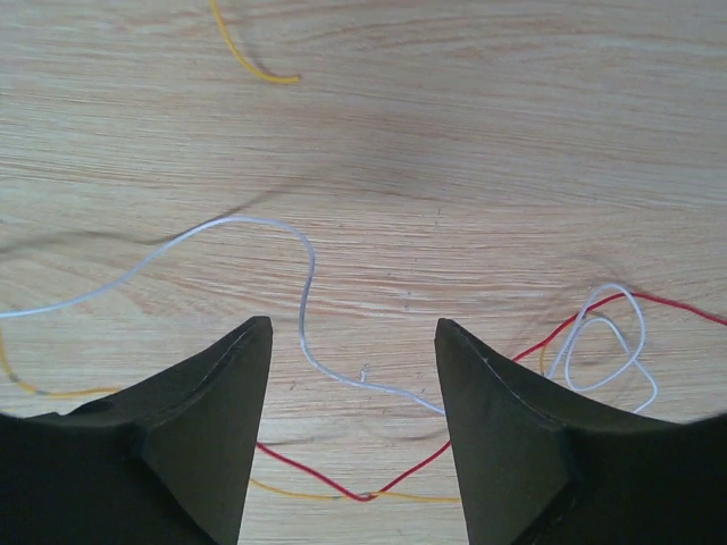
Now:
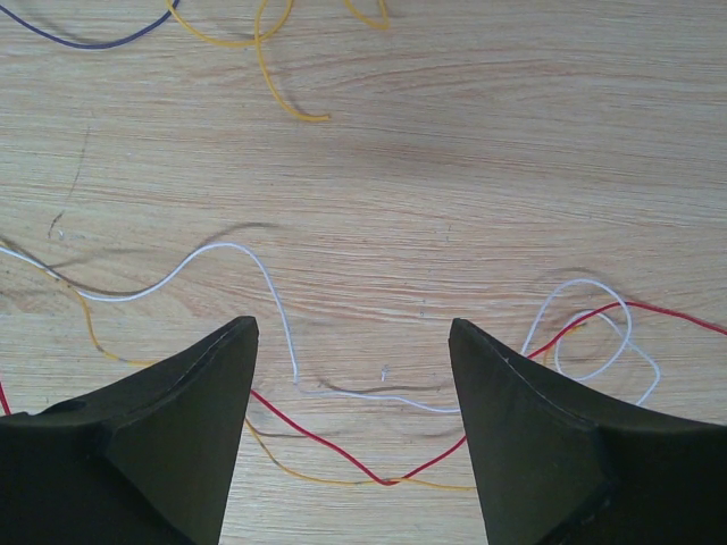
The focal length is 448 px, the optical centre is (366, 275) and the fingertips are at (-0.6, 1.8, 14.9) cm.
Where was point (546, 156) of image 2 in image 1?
[550, 129]
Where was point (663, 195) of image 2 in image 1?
[675, 175]
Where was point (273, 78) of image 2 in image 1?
[230, 28]
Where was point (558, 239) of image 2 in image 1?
[559, 223]
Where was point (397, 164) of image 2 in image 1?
[379, 136]
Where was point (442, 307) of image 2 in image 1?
[429, 300]
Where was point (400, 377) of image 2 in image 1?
[381, 377]
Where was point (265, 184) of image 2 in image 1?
[223, 159]
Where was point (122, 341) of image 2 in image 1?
[59, 343]
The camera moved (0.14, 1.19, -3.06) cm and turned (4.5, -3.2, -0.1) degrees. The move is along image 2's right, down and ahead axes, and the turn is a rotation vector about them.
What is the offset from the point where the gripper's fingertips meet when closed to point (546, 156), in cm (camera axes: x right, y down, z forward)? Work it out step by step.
In image 1: (550, 129)
Lens distortion: small
Corrected for the turn = (550, 129) rotated by (-4.5, 3.2, 0.1) degrees = (576, 164)
Shift in x = 576 - 546 = 30 px
Pixels from centre = 576 - 366 = 210 px
Depth = (focal length * move right - pixels from centre * move ahead) / shift = (448 * 0.14 - 210 * (-3.06)) / 30 = (62.72 - (-642.6)) / 30 = 705.32 / 30 = 23.5 cm
Right of the camera: about 9.6 cm
Down from the camera: about -6.3 cm
Offset = (right, down, depth) - fingertips = (9.6, -6.3, 23.5) - (-0.6, 1.8, 14.9) = (10.2, -8.1, 8.6) cm
Would the fingertips close on that exact spot? no
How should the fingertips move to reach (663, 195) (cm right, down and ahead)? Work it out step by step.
In image 1: (675, 175)
Lens distortion: small
Corrected for the turn = (675, 175) rotated by (-4.5, 3.2, 0.1) degrees = (709, 209)
Shift in x = 709 - 663 = 46 px
Pixels from centre = 709 - 366 = 343 px
Depth = (focal length * move right - pixels from centre * move ahead) / shift = (448 * 0.14 - 343 * (-3.06)) / 46 = (62.72 - (-1049.58)) / 46 = 1112.3 / 46 = 24.2 cm
Right of the camera: about 16.3 cm
Down from the camera: about -4.3 cm
Offset = (right, down, depth) - fingertips = (16.3, -4.3, 24.2) - (-0.6, 1.8, 14.9) = (16.9, -6.1, 9.3) cm
Would the fingertips close on that exact spot? no
